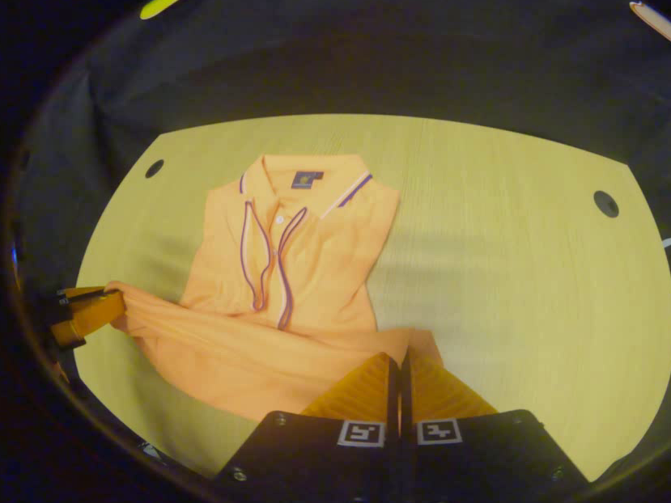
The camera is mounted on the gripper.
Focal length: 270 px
The camera is separated from point [423, 394] by 9.1 cm.
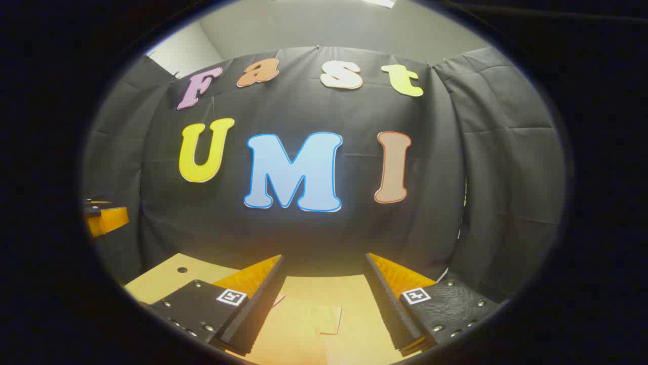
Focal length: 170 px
The camera is separated from point [290, 77] by 60.6 cm.
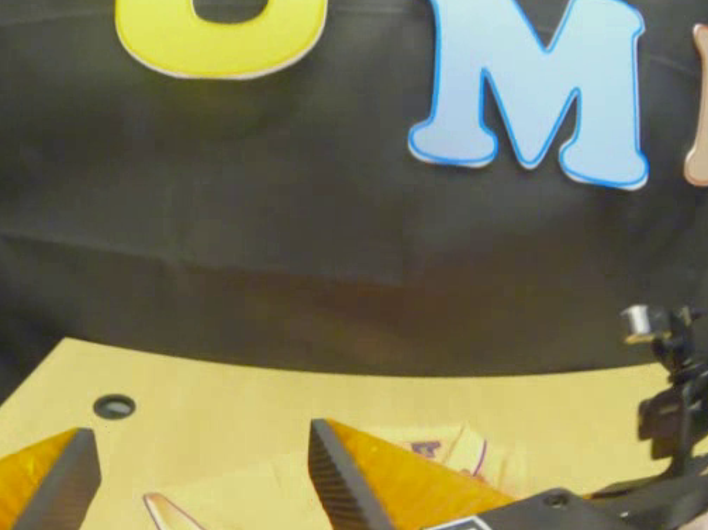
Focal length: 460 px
The camera is separated from point [34, 33] by 46.2 cm.
